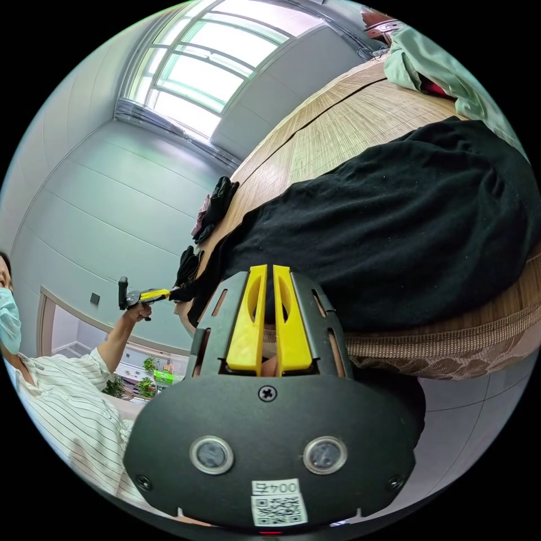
Prompt: Between pixel x=196, y=192 and pixel x=165, y=269, how far is it in cm? No need to be exact. Spell it out.
Response: One hundred twenty-eight centimetres.

Prompt: Please verify whether the lens is less than 300 centimetres from pixel x=158, y=187. (yes/no)
Response: Yes.

Prompt: Which is farther away in this picture, pixel x=172, y=261 or pixel x=232, y=360?
Response: Pixel x=172, y=261.

Prompt: Which is farther out, pixel x=165, y=269 or pixel x=209, y=171?
Response: Pixel x=209, y=171.

Prompt: which of pixel x=196, y=192 and pixel x=143, y=225 does the camera see from farther away
Response: Pixel x=196, y=192.

